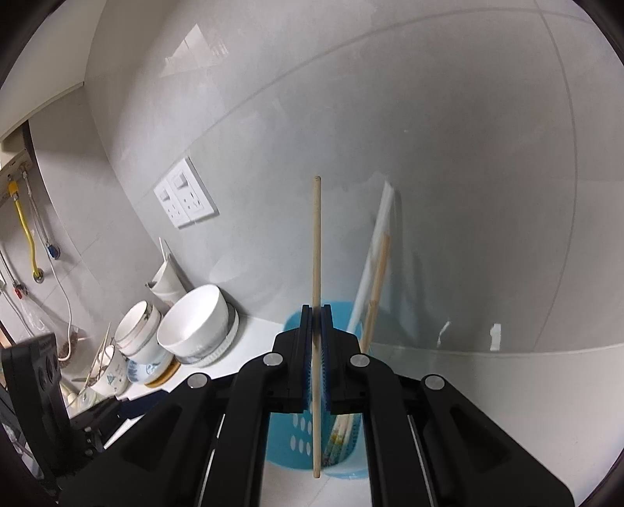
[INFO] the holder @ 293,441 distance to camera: 0.165 metres.
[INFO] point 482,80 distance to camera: 0.089 metres.
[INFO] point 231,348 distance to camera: 0.430 metres.
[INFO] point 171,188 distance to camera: 0.316 metres.
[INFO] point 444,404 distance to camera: 0.054 metres.
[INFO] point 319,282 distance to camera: 0.131 metres.
